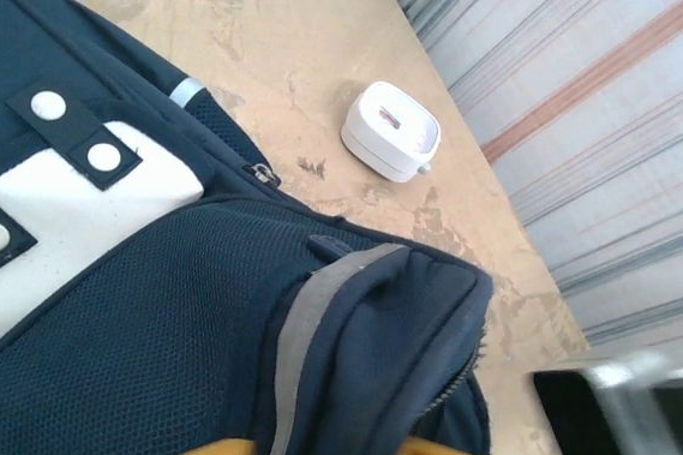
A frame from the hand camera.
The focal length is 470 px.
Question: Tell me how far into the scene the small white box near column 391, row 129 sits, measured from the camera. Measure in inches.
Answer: 18.2in.

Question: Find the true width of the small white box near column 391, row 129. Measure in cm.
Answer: 9.3cm.

